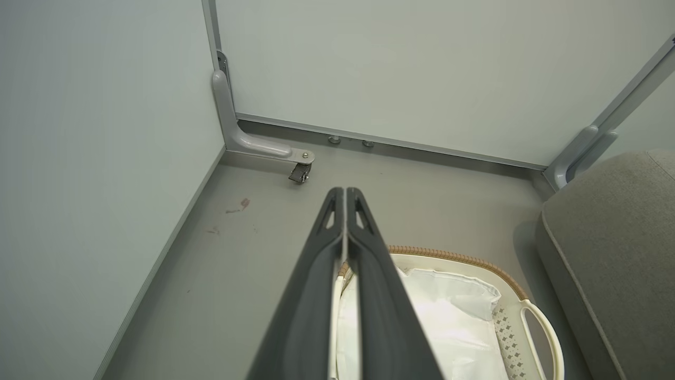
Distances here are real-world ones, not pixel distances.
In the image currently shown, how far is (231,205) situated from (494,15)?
2.218ft

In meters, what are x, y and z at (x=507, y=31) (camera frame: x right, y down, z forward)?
(0.344, -0.307, 0.512)

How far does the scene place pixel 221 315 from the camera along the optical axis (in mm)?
433

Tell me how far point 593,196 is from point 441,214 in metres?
0.297

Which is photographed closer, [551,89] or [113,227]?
[113,227]

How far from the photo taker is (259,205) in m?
0.596

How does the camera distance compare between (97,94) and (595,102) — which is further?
(595,102)

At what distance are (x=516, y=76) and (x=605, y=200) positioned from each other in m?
0.317

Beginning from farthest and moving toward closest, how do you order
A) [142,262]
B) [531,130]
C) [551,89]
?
[531,130]
[551,89]
[142,262]

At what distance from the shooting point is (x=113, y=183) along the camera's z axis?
0.287m

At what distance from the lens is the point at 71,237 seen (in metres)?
0.242

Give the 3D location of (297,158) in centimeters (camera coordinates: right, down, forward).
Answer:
(-9.8, -5.7, 61.8)

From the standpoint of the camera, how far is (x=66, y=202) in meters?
0.232

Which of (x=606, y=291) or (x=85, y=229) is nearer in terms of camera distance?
(x=85, y=229)

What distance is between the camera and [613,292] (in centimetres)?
39.0

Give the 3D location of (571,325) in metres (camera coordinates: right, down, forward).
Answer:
(0.447, 0.276, 0.469)

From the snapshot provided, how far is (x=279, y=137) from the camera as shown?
2.516ft

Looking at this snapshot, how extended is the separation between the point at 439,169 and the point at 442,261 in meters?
0.429

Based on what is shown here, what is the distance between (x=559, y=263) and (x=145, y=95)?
2.499ft

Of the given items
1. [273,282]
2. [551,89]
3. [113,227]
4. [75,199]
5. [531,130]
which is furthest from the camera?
[531,130]

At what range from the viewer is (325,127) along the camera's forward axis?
2.311 feet

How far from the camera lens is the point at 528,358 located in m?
0.347

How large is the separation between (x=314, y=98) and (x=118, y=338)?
0.574m
